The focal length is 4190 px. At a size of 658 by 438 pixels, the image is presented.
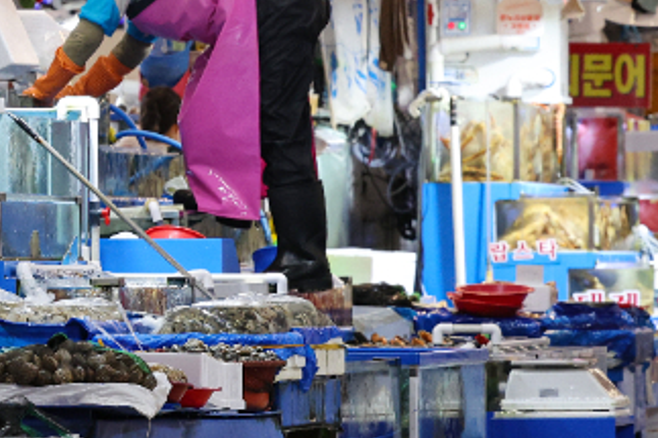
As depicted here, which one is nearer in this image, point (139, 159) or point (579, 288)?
point (139, 159)

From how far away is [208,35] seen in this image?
18.1 m

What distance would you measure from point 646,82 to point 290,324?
95.9ft

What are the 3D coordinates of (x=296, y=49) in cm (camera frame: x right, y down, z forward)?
(-14, -73, 1809)

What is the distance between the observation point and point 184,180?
23.9 m

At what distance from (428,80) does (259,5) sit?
17.5 metres

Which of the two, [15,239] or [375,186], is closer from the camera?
[15,239]

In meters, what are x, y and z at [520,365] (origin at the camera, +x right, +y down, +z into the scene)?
(0.86, 0.66, 18.76)

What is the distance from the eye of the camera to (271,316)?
15.0 metres

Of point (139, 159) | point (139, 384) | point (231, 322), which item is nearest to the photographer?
point (139, 384)

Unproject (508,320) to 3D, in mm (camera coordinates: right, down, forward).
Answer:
(910, 517, 21273)

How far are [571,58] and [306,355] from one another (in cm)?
2929

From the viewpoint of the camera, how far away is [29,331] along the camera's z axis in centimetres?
1322

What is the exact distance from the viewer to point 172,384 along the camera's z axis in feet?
42.5

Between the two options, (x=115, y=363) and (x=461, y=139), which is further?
(x=461, y=139)

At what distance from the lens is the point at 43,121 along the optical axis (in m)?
17.9

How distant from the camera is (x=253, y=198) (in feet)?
59.7

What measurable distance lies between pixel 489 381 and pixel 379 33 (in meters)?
14.6

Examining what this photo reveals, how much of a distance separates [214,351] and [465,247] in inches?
800

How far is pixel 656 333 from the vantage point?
2281cm

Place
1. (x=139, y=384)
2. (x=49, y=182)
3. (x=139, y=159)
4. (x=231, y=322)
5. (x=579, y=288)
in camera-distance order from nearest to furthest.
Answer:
(x=139, y=384) < (x=231, y=322) < (x=49, y=182) < (x=139, y=159) < (x=579, y=288)

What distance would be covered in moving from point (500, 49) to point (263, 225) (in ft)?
42.9

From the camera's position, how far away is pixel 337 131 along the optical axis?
107 feet
